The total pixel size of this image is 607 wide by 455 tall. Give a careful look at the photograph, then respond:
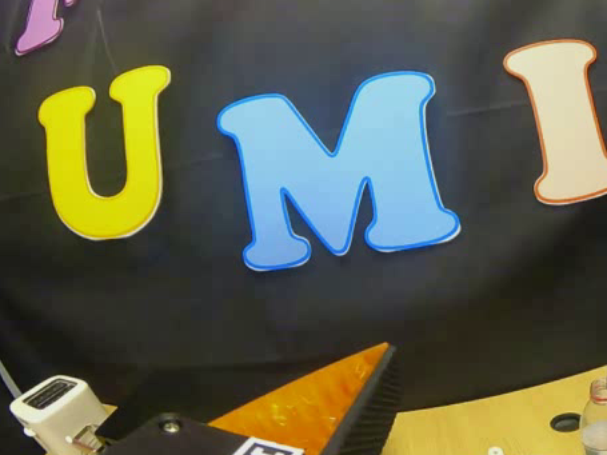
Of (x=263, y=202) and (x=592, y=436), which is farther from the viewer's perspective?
(x=263, y=202)

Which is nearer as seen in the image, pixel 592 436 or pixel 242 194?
pixel 592 436

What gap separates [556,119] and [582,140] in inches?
2.26

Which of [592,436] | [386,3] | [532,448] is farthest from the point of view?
[386,3]

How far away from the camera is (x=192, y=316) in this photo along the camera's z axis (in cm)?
73.5

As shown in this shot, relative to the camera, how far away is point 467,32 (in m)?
0.56

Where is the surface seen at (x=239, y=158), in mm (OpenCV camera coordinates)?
(-106, -118, 672)

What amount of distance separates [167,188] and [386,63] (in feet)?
1.41

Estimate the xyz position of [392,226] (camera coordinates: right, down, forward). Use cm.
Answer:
(13.5, -0.2, 63.4)

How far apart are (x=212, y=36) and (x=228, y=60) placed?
0.208 feet

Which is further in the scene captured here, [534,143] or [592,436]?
[534,143]

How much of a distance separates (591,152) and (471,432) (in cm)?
55.0

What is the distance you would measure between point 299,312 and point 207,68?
18.40 inches

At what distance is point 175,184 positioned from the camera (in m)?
0.70

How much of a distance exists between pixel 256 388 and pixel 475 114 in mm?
653

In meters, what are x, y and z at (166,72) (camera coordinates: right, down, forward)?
(-0.265, -0.278, 0.681)

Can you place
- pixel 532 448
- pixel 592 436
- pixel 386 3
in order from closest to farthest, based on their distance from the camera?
pixel 592 436
pixel 532 448
pixel 386 3

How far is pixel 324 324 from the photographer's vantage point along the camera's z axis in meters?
0.69

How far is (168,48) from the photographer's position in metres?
0.68

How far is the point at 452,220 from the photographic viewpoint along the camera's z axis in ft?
2.00

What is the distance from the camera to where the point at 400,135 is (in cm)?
61.1

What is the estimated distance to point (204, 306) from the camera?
72.6 centimetres

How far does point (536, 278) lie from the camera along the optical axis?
0.59 m
